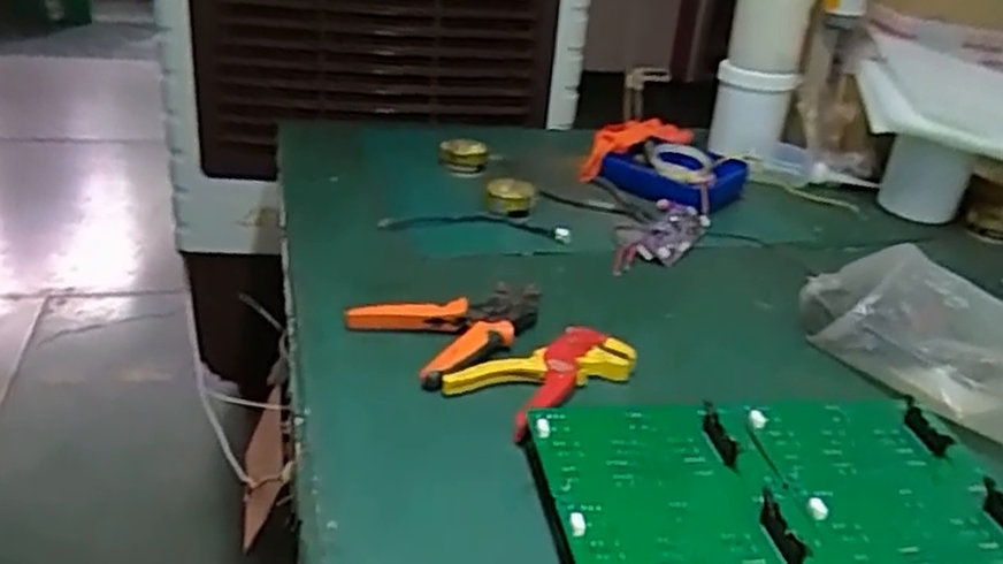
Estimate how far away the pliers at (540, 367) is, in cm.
75.8
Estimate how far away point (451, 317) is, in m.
0.804
